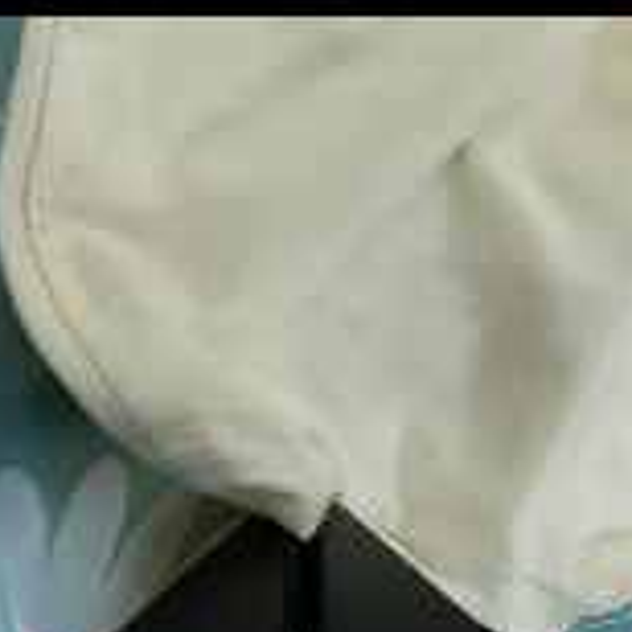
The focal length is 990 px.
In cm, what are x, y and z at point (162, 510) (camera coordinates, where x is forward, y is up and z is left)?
(19.6, -3.9, 3.1)

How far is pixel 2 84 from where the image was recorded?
0.153 m

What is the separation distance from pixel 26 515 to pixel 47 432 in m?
0.016

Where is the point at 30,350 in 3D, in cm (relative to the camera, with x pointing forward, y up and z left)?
(16.7, -0.6, 4.8)

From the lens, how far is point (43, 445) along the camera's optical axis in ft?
0.569

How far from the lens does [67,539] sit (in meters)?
0.182

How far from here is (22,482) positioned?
173 millimetres

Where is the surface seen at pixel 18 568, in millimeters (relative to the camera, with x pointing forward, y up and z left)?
(177, -46, 54)

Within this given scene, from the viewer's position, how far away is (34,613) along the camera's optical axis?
0.182 meters

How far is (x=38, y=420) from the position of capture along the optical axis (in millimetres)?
172

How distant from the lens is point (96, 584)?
0.623ft

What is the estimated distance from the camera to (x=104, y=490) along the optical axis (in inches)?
7.30

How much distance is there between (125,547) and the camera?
0.192 metres
